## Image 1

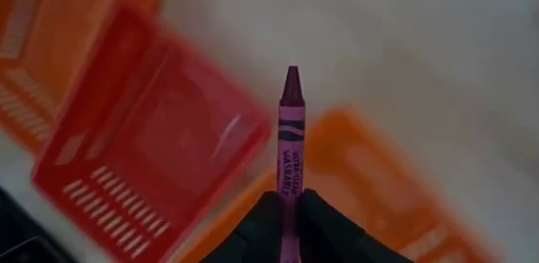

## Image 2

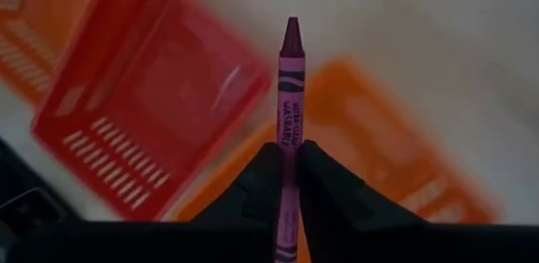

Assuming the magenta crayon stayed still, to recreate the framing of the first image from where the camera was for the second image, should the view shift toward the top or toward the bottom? toward the top
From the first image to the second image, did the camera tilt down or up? down
